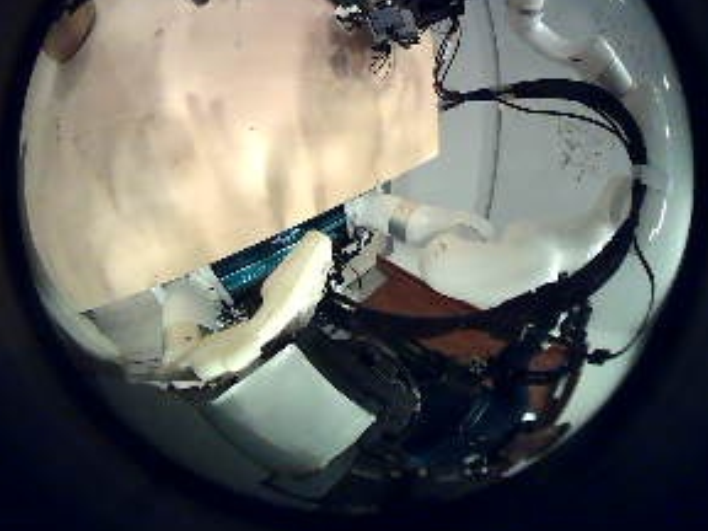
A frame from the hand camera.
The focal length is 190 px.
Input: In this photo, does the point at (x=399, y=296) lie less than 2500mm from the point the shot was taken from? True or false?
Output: True.
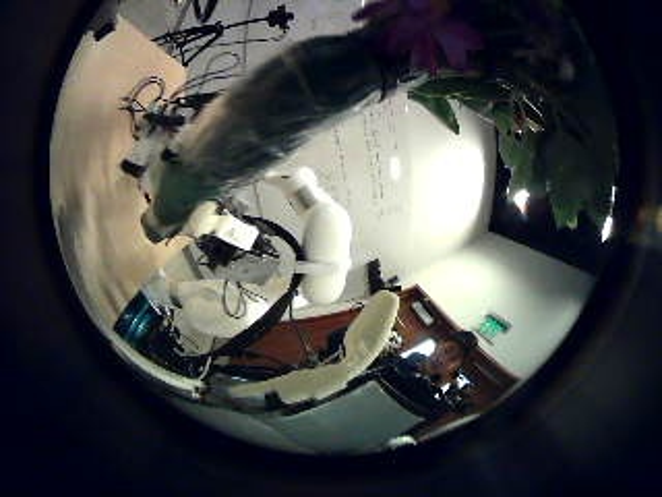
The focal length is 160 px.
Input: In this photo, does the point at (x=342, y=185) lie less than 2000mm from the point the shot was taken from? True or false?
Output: True.
